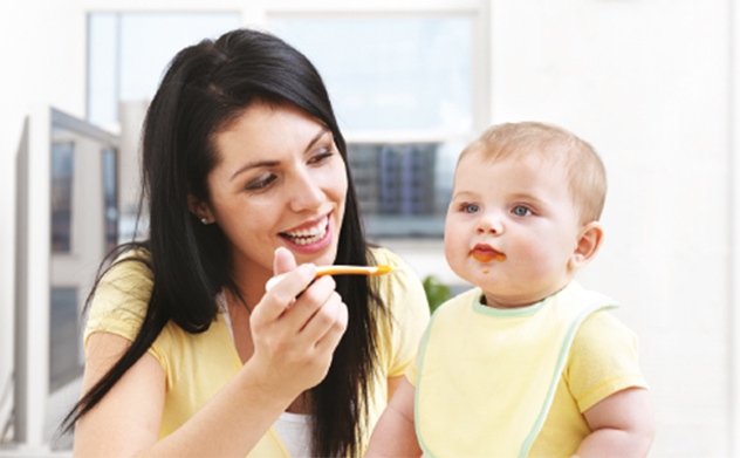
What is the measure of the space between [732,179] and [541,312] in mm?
2353

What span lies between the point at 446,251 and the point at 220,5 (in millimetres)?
2649

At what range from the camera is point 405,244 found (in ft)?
10.2

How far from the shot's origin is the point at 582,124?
2.80 m

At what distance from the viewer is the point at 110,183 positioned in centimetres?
281

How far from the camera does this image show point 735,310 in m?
2.74

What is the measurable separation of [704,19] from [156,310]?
109 inches

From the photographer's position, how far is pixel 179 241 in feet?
3.55

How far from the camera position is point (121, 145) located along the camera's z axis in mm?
2859

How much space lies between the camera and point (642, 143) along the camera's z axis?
9.15 ft

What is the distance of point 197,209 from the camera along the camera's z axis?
3.74ft

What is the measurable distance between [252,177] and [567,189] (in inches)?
19.1

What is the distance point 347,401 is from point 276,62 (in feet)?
2.07

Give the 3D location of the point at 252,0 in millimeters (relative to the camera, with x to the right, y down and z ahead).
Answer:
(-575, -1115, 3078)

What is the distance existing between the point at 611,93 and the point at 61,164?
2.30 metres

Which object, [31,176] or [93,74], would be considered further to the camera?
[93,74]

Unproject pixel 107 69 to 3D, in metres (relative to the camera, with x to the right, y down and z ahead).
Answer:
(-1.31, -0.79, 3.13)

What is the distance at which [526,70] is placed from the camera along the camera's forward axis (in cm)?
284

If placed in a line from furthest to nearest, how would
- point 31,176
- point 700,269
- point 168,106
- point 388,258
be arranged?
point 700,269 > point 31,176 > point 388,258 > point 168,106

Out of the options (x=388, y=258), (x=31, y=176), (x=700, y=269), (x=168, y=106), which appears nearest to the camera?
(x=168, y=106)

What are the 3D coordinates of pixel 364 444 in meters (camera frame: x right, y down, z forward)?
(-0.01, 0.42, 1.23)

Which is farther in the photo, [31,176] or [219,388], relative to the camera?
[31,176]
